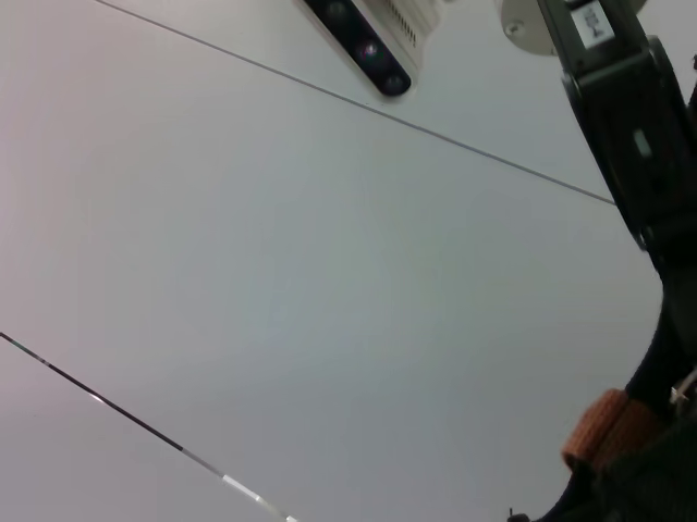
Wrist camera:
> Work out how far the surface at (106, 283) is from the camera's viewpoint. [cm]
The depth is 63 cm.
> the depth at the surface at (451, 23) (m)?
Around 0.71 m.
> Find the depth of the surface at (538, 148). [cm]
It's 63 cm away.
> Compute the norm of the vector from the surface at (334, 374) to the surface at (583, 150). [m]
I'd say 0.31 m.
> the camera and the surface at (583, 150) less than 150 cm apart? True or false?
True
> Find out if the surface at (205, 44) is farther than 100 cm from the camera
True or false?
False
